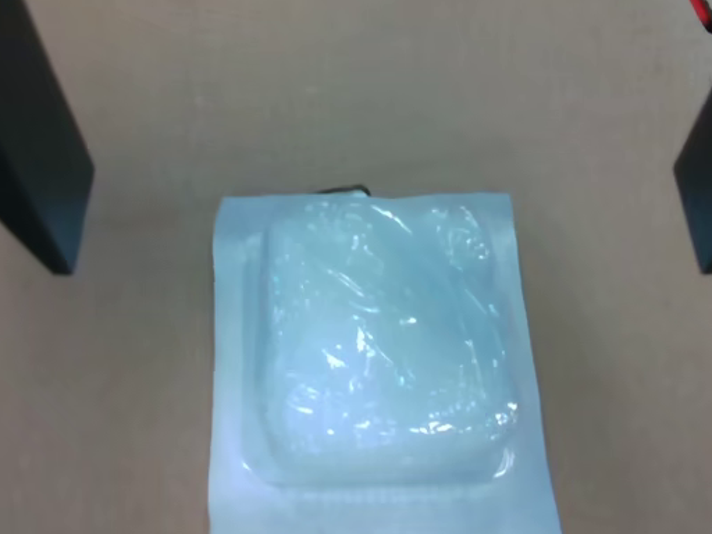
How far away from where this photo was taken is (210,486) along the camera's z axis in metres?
0.174

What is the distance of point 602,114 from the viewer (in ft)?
0.741

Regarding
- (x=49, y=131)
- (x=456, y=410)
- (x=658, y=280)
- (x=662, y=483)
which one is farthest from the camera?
(x=658, y=280)

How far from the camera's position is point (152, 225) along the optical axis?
0.648ft

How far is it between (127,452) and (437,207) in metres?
0.081

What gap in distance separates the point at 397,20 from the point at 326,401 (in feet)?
0.381

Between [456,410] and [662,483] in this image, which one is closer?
[456,410]

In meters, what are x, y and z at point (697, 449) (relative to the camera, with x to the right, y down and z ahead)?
(0.075, 0.040, 0.191)

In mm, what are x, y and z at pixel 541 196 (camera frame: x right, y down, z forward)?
(46, -17, 213)

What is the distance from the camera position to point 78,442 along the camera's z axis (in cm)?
17.6

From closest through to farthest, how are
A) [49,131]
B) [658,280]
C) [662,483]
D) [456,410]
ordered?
[49,131], [456,410], [662,483], [658,280]

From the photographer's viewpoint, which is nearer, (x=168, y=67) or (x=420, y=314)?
(x=420, y=314)

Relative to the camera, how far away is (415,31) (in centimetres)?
23.0

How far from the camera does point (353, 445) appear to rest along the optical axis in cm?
16.0

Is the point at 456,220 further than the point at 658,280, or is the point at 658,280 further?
the point at 658,280

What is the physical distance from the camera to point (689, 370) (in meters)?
0.198

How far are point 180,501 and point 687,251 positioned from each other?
133mm

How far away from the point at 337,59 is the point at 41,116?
5.21 inches

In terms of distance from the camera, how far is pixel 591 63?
0.762 ft

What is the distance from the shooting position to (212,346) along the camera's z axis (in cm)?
18.7

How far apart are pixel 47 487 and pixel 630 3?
0.195 m

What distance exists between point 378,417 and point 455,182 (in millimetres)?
74

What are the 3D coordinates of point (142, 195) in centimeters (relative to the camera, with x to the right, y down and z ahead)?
(-5.0, -1.7, 20.0)
